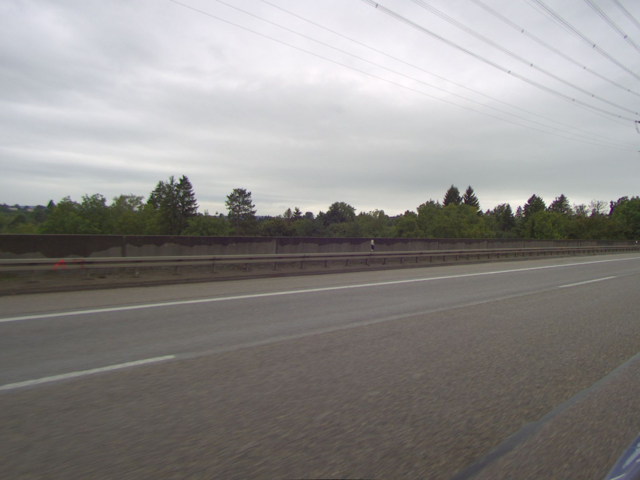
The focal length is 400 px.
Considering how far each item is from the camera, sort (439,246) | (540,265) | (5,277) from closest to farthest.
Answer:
(5,277)
(540,265)
(439,246)

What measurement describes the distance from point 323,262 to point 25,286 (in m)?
11.4

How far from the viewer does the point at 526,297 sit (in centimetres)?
982

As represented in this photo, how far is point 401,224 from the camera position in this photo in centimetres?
6885

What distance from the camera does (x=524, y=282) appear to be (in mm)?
13215

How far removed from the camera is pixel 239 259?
590 inches

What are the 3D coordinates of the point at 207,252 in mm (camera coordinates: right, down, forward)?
(-4312, 446, 15475)

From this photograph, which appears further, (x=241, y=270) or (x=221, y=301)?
(x=241, y=270)

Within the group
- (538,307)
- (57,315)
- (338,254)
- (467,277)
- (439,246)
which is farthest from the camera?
(439,246)

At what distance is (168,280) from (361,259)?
10.4 m

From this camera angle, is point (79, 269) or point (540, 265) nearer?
point (79, 269)

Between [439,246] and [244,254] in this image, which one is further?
[439,246]

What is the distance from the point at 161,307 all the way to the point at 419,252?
52.4ft

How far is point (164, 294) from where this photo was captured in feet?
33.2

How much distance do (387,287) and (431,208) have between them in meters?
62.8

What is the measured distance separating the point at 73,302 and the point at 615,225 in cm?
8557

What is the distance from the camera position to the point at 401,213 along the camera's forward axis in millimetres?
74043

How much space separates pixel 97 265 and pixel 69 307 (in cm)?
429

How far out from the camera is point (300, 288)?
1135 centimetres

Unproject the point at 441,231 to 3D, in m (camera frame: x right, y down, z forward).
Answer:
(20.71, -1.43, 66.65)

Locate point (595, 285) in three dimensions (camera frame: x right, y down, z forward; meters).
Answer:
(9.00, 1.43, 12.67)

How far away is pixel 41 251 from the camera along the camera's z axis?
1229cm

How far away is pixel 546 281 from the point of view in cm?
1373
